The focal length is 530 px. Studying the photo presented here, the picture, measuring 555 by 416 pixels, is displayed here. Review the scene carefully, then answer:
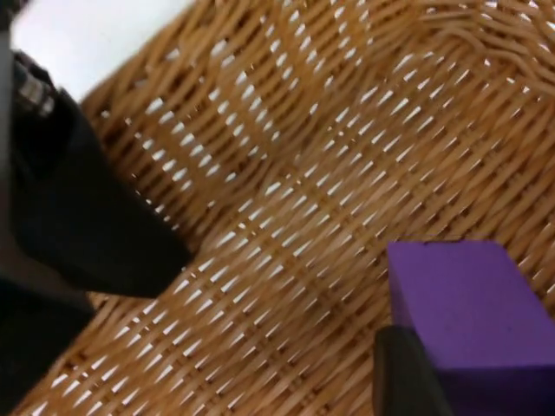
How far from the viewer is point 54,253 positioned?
15.9cm

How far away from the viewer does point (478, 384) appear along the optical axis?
10.8 centimetres

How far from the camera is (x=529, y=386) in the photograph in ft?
0.365

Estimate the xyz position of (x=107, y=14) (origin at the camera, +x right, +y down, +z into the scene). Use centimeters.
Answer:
(-11.7, -14.5, 37.0)

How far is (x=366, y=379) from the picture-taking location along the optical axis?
0.199 m

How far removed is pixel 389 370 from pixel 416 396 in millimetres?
12

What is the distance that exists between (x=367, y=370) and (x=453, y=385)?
0.095 m

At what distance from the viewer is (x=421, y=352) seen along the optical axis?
3.84 inches

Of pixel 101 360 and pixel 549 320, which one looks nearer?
pixel 549 320

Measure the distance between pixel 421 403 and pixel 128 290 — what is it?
0.415 feet

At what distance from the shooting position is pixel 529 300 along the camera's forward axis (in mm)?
125

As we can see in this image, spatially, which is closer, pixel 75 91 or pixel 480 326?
pixel 480 326

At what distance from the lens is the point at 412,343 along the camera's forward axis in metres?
0.104

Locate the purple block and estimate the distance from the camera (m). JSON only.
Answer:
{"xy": [464, 303], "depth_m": 0.122}

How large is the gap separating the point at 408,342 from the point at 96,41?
33.5cm

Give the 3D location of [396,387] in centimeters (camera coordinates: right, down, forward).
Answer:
(2.0, 2.7, 8.6)

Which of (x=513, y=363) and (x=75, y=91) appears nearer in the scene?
(x=513, y=363)

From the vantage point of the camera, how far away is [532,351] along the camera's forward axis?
11.0 cm
